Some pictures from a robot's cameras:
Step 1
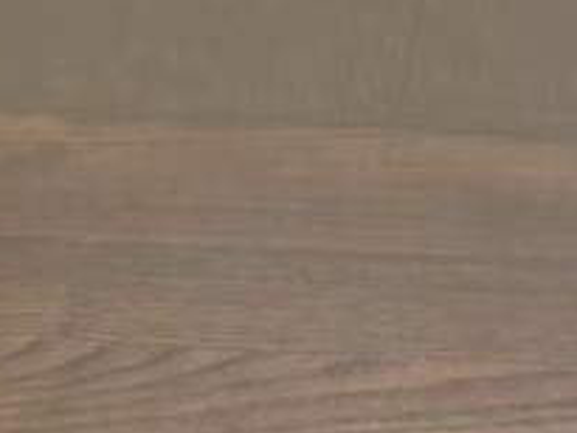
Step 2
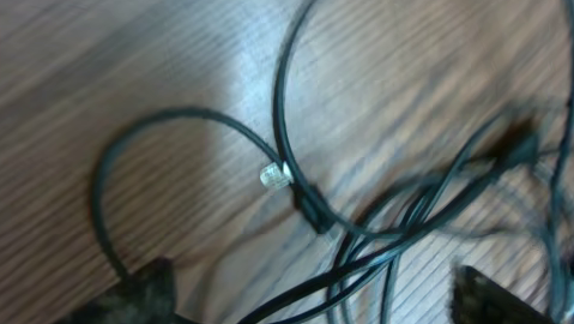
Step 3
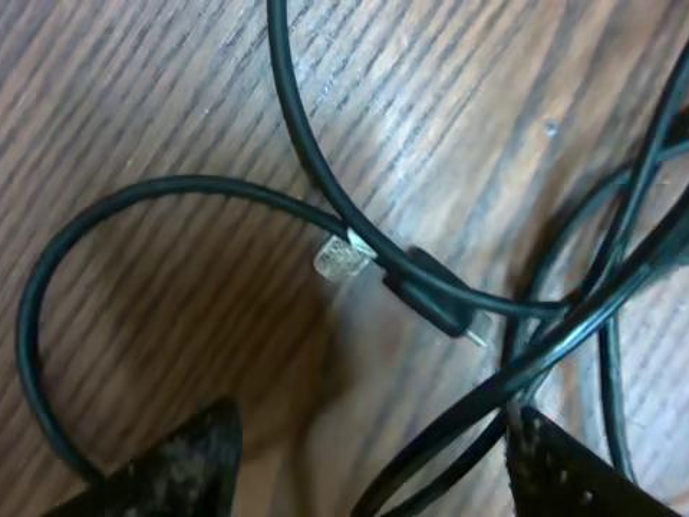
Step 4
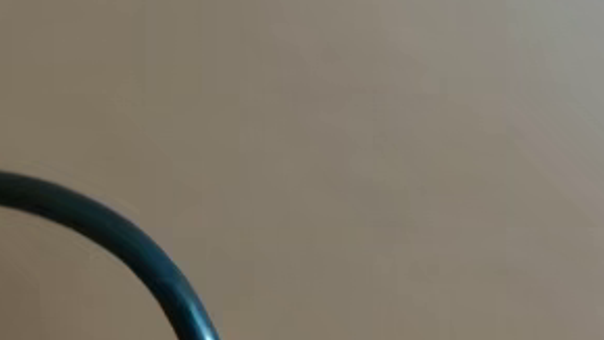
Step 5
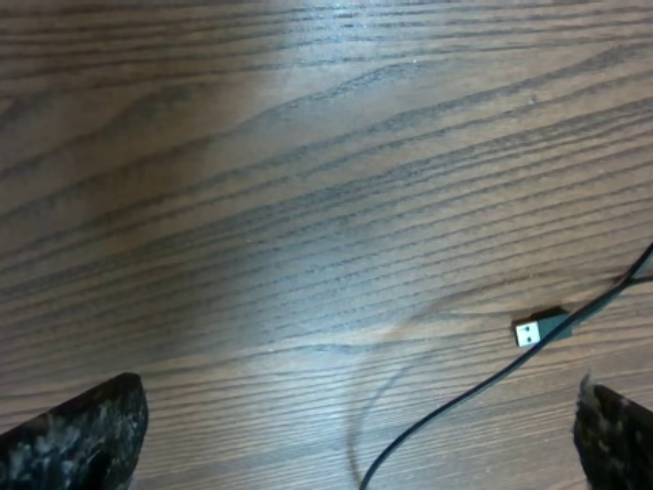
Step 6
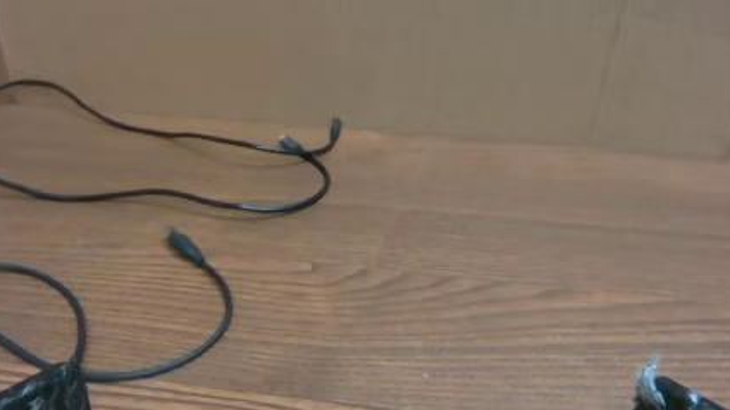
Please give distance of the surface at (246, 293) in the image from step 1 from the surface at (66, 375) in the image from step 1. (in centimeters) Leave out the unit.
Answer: 10.5
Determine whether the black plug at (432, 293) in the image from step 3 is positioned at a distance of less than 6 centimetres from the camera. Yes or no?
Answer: No
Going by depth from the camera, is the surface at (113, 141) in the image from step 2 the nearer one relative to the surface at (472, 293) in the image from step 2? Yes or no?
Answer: No
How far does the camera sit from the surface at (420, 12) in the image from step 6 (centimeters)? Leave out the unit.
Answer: 56.4
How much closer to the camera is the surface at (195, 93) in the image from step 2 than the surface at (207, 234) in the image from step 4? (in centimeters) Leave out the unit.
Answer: 11.3
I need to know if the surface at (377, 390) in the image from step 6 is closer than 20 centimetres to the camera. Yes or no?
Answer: No
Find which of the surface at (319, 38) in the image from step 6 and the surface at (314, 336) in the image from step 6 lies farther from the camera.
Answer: surface at (319, 38) in the image from step 6
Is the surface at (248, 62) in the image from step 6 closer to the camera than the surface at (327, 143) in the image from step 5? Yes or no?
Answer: No
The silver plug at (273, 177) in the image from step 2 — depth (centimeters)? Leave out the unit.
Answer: 17.8
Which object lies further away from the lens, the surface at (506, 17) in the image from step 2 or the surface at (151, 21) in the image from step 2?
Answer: surface at (506, 17) in the image from step 2
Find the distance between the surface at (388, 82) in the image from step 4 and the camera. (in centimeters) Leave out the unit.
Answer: 25.7
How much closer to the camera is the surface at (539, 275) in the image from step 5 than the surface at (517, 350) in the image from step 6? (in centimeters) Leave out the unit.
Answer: 12.2
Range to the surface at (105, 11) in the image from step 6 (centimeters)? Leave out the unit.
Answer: 60.4
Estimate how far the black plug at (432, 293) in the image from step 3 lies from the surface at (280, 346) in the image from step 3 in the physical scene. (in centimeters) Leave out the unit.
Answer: 4.0
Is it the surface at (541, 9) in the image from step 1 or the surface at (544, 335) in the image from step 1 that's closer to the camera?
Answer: surface at (544, 335) in the image from step 1
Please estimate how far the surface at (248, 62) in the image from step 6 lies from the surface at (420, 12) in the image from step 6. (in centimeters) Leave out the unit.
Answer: 19.4
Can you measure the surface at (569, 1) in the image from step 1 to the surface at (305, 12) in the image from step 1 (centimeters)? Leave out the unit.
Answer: 16.2
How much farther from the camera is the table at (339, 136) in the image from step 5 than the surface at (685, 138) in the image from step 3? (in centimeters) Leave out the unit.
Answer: 6.6
